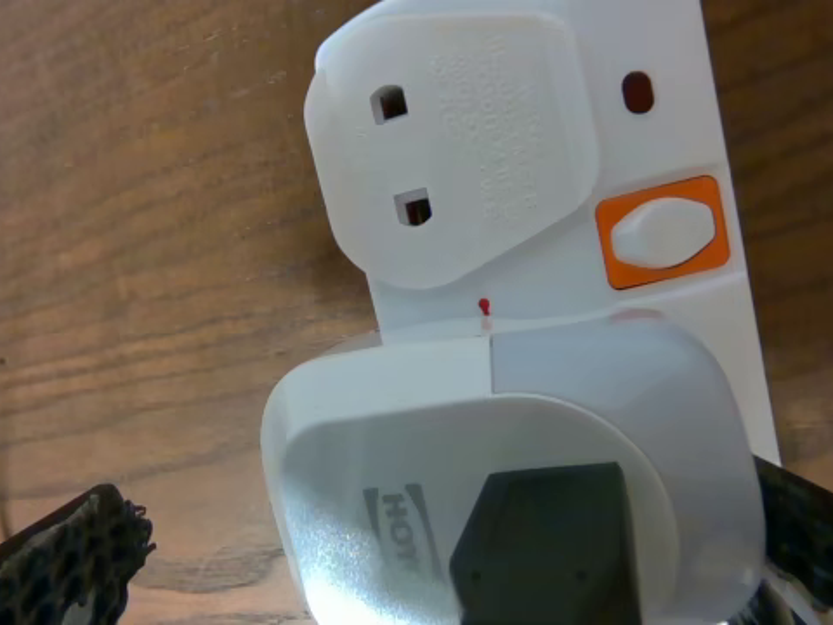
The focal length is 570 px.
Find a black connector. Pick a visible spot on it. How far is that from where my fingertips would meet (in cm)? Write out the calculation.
Where the fingertips would meet: at (391, 516), depth ≈ 9.5 cm
Black connector: at (542, 561), depth ≈ 5.0 cm
Ahead = object depth − fingertip depth = 5.0 − 9.5 = -4.5 cm
Right of the fingertips ≈ 1.4 cm
Down from the fingertips ≈ -1.2 cm
Straight-line distance = √(ahead² + right² + down²) = √((-4.5)² + 1.4² + (-1.2)²) = 4.9 cm
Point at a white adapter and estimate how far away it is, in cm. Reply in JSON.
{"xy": [514, 124], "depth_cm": 9.2}
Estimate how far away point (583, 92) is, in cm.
8.9
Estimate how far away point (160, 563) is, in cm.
16.6
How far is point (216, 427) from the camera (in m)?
0.15
